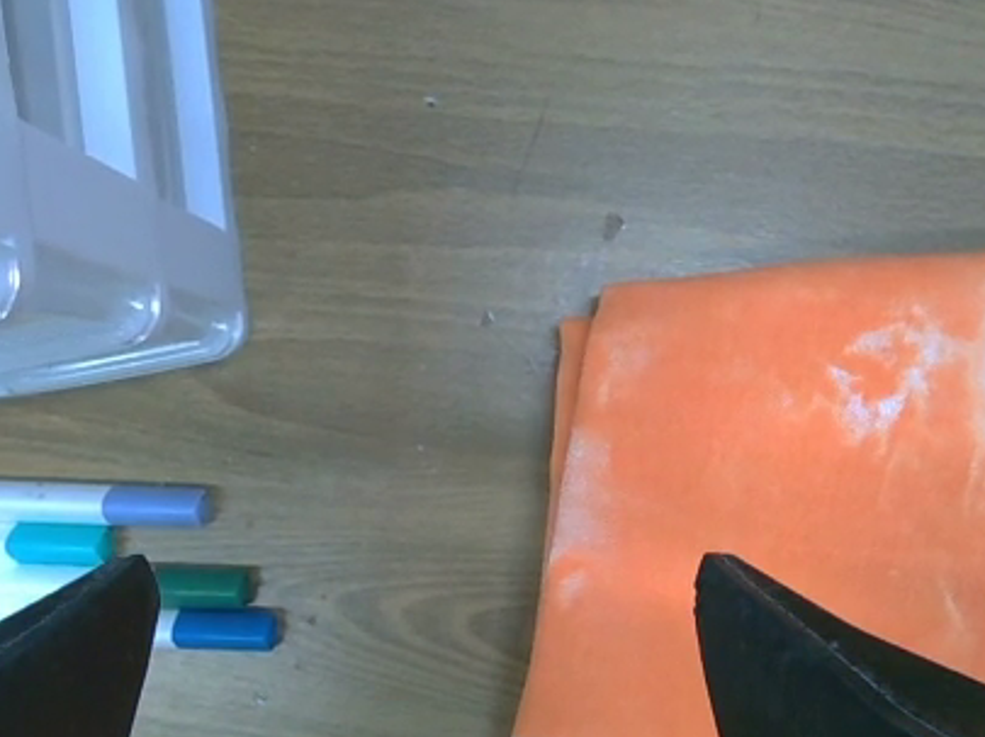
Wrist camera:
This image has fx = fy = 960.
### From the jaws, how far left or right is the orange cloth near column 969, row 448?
Close to 14.0 cm to the right.

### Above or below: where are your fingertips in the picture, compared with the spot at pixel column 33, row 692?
In the picture, the fingertips are above the spot at pixel column 33, row 692.

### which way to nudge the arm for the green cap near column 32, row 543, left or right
Looks like left.

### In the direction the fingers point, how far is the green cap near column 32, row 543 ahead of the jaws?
8.9 cm or so.

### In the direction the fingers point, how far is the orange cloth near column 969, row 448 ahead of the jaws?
The orange cloth near column 969, row 448 is 7.9 cm ahead.

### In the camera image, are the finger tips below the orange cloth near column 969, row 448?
Yes.

